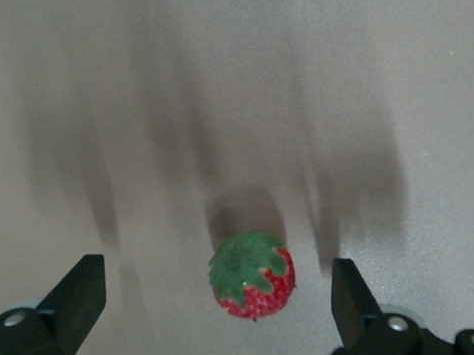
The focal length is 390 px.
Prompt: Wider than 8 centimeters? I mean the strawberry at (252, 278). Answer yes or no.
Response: no

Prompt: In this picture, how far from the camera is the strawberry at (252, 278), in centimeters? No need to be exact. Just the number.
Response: 14

